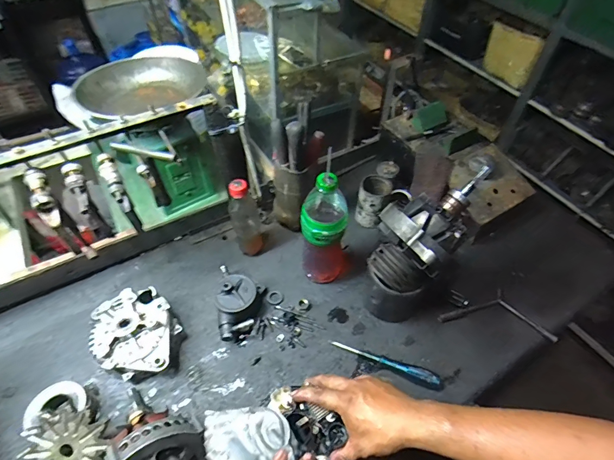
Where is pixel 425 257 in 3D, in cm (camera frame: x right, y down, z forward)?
(16.9, 3.9, 52.1)

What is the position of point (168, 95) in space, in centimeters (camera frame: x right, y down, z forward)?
(-30.5, -29.8, 83.7)

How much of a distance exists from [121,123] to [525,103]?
5.023 ft

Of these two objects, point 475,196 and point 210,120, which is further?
point 475,196

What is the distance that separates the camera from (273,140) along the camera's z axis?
69.4 centimetres

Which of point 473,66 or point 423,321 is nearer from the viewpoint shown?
point 423,321

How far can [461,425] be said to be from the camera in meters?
0.43

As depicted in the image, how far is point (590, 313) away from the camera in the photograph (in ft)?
4.25

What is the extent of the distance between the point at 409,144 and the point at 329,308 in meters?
0.43

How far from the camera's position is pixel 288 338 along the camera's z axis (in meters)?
0.69

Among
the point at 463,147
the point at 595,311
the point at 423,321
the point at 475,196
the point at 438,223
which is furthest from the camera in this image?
the point at 595,311

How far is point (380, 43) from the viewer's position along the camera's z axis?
214.2 cm

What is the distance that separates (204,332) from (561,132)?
4.628 feet

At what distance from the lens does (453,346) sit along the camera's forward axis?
681 millimetres

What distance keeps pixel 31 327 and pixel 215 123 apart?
0.52m

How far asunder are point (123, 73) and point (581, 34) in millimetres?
1416

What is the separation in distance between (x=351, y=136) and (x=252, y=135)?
0.26 meters

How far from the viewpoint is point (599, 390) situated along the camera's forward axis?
4.452 feet

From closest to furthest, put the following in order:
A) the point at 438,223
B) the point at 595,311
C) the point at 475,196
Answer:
the point at 438,223
the point at 475,196
the point at 595,311

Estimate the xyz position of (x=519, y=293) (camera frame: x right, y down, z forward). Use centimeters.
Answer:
(44.1, 13.2, 74.9)

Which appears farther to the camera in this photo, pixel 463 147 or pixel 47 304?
pixel 463 147

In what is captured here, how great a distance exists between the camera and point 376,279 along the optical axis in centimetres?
63.4

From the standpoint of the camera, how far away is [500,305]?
2.355 feet
